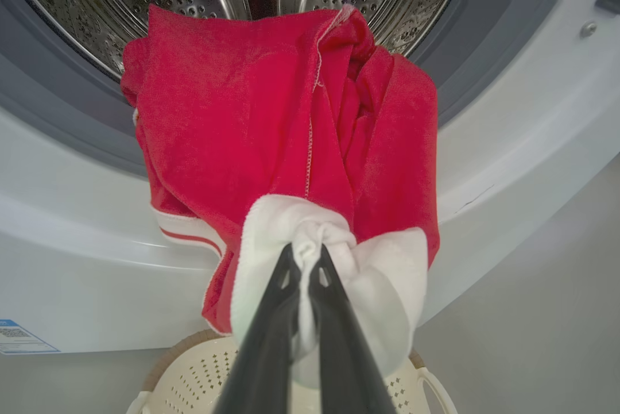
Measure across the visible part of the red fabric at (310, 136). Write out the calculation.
Real span ~ 19.2 cm
Opposite edges: (149, 179), (436, 104)
Span in pixels = sqrt((436 - 149)**2 + (179 - 104)**2) = 297 px
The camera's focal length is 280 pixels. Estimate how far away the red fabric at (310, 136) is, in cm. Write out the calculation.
Distance = focal length * real span / span in pixels = 280 * 19.2 / 297 = 18.1 cm
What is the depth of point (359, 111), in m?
0.198
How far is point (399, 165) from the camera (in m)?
0.172
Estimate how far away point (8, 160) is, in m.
0.179
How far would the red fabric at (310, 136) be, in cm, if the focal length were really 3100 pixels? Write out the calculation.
Distance = focal length * real span / span in pixels = 3100 * 19.2 / 297 = 200.4 cm
